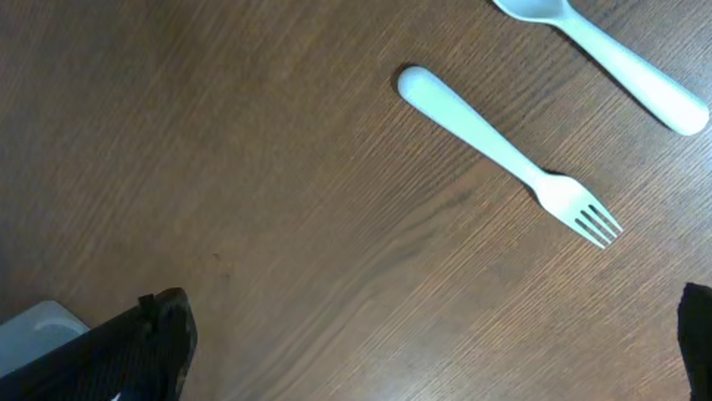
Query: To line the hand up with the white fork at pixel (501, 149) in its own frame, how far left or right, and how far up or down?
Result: Go 4.6 cm to the right and 5.4 cm down.
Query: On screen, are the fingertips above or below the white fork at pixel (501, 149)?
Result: The fingertips appear below the white fork at pixel (501, 149) in the image.
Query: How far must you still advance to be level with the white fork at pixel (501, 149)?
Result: Around 18.9 cm to go.
